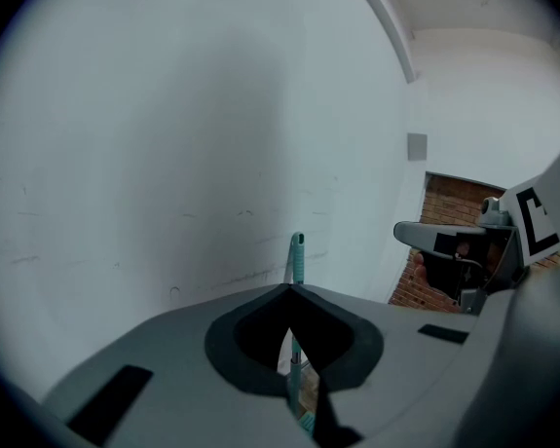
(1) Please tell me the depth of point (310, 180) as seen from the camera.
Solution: 276 mm.
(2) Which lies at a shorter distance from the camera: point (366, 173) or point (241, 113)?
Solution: Point (241, 113).
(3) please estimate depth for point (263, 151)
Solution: 199 mm.
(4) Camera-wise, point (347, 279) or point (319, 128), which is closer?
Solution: Point (319, 128).
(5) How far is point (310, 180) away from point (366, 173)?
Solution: 284 mm.
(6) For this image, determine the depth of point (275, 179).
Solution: 227 mm.
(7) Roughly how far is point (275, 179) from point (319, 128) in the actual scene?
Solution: 147 mm.
